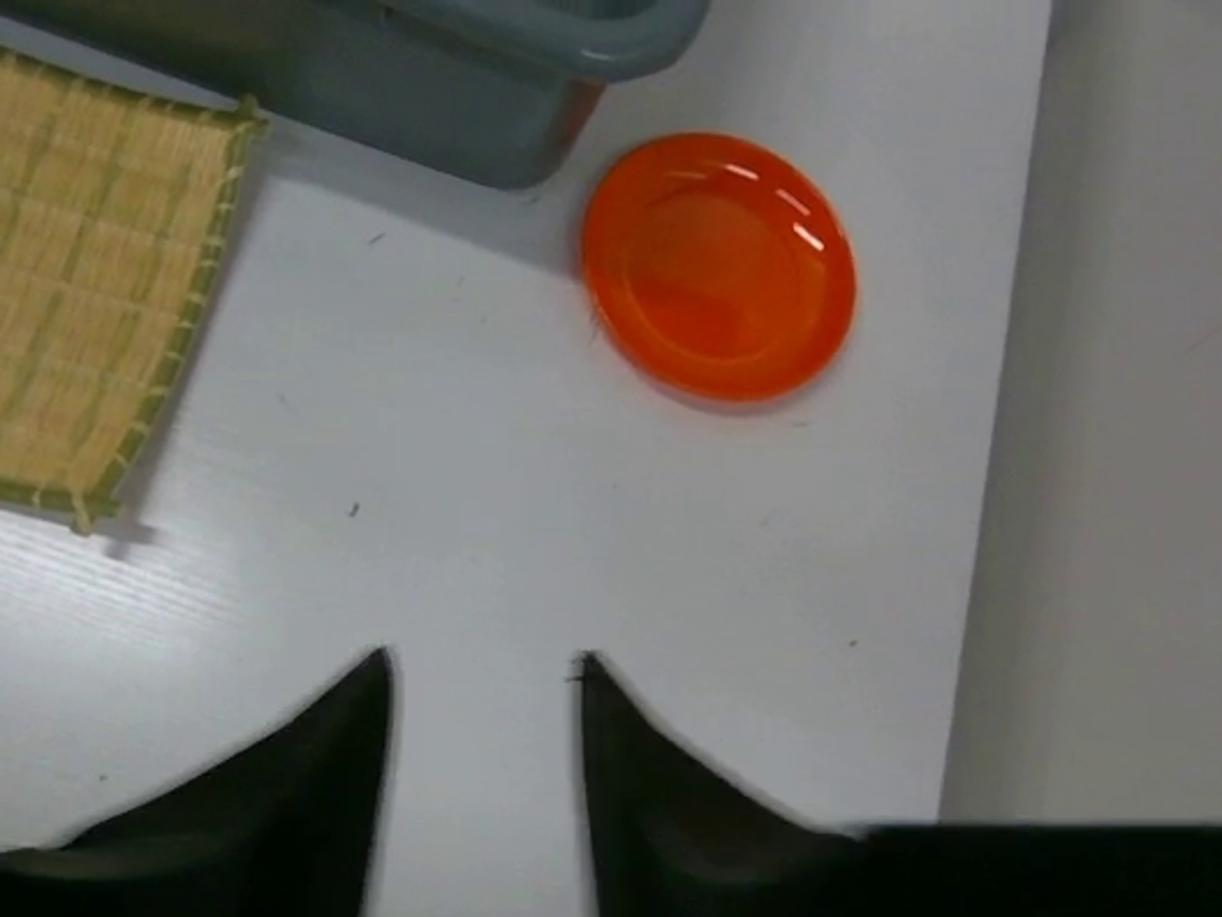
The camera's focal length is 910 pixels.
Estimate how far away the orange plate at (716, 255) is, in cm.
48.1
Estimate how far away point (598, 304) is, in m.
0.456
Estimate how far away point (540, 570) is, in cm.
43.3
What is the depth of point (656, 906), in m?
0.066
